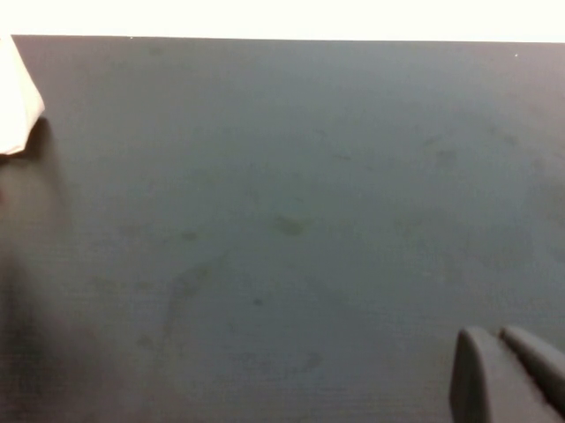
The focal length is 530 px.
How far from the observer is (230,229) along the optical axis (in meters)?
0.36

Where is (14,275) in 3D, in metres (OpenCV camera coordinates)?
(-0.160, 0.031, 0.324)

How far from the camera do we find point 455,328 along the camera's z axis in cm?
31.2

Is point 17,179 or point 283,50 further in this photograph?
point 283,50

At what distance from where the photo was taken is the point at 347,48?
22.49 inches

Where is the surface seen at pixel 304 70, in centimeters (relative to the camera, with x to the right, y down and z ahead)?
(2.3, -15.2, 53.1)

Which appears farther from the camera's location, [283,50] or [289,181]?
[283,50]

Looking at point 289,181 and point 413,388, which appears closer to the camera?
point 413,388

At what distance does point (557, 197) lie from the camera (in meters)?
0.40

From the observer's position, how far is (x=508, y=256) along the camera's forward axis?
35.6cm

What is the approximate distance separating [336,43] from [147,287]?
1.227ft

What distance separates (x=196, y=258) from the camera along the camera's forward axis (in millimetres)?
340

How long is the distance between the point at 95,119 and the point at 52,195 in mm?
97

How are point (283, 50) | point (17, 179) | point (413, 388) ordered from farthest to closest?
point (283, 50) → point (17, 179) → point (413, 388)

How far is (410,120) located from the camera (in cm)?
47.2

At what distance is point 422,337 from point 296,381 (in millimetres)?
78

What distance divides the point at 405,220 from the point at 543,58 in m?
0.33

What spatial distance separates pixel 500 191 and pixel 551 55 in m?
0.27

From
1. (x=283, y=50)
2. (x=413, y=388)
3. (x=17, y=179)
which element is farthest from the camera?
(x=283, y=50)

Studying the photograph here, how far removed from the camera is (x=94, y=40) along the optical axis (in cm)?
55.5

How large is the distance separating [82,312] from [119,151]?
0.507 feet

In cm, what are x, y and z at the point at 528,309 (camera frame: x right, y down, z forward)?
(14.9, 5.2, 32.5)

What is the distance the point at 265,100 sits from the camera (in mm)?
485
